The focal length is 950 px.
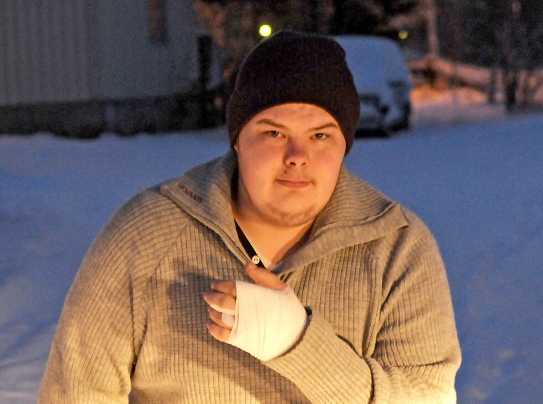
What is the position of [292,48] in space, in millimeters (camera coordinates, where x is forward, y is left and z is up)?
(2605, -59, 422)

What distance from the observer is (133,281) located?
8.23 ft

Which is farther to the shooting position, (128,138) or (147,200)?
(128,138)

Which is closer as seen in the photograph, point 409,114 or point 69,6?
point 69,6

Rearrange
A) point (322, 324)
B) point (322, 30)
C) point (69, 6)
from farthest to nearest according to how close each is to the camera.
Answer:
point (322, 30) > point (69, 6) > point (322, 324)

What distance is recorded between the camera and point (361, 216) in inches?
104

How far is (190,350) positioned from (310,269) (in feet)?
1.27

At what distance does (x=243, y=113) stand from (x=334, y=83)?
0.26m

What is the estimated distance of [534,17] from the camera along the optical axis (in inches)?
1163

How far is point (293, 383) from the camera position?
242 centimetres

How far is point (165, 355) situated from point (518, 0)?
2656cm

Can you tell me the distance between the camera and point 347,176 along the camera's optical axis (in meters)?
2.74

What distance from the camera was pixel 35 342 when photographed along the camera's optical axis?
4797 mm

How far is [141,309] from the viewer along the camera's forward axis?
2.52 m

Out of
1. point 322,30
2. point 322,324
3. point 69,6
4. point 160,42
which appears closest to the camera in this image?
point 322,324

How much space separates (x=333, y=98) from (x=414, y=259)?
0.49m

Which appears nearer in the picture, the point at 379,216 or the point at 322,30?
the point at 379,216

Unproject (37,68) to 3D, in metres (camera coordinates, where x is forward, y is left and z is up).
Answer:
(13.70, 3.38, 1.92)

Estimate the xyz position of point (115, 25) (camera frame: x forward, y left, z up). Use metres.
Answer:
(14.73, 2.42, 2.75)

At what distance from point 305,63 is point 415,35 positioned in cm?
4191

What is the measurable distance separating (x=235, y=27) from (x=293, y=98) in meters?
23.3

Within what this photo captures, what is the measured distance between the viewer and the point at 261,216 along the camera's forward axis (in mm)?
2631

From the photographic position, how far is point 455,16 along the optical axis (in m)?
35.7
